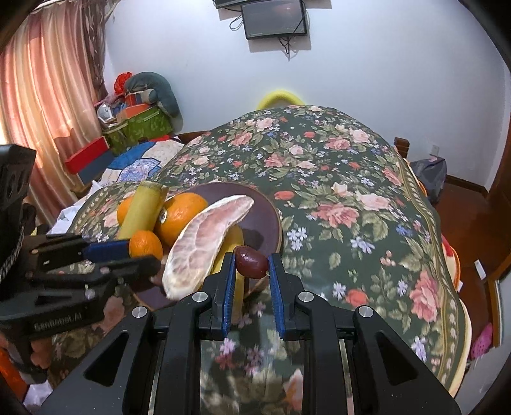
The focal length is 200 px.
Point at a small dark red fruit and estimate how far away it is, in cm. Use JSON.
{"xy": [250, 262], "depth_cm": 11.3}
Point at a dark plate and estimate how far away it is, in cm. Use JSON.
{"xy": [265, 207], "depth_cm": 23.0}
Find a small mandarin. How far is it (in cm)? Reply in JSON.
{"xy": [145, 244], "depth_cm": 14.6}
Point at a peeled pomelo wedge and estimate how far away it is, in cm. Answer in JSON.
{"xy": [204, 242], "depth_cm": 15.1}
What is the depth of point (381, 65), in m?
0.778
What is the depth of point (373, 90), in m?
0.923
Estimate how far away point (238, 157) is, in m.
0.454
